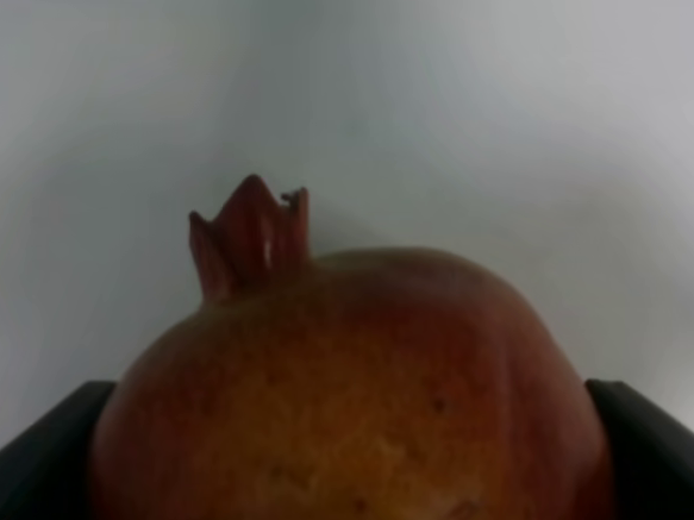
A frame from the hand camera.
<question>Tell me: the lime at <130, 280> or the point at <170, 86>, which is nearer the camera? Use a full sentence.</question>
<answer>This image doesn't seem to have a lime in it.</answer>
